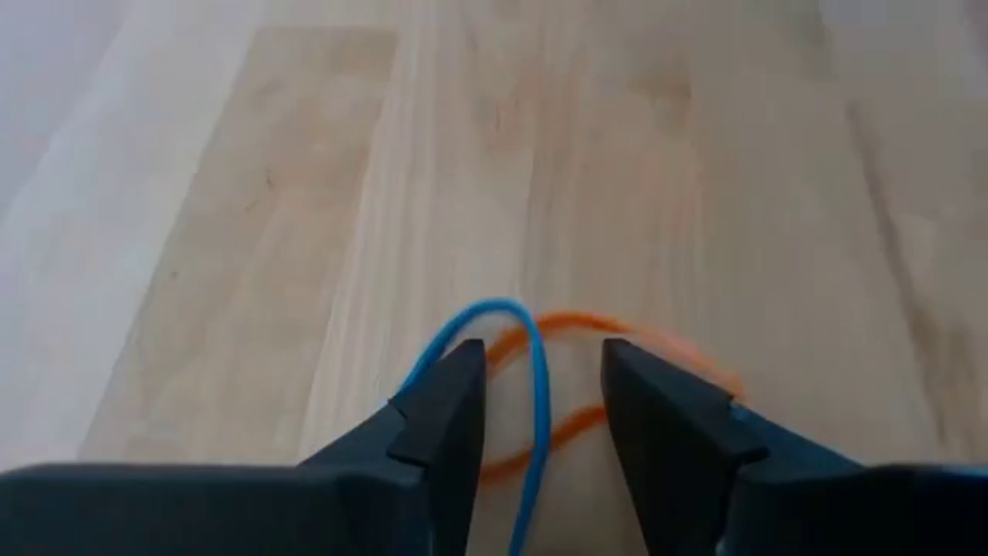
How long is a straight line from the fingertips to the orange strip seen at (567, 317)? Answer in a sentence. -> The gap between the jaw tips and the orange strip seen at (567, 317) is about 1.7 centimetres.
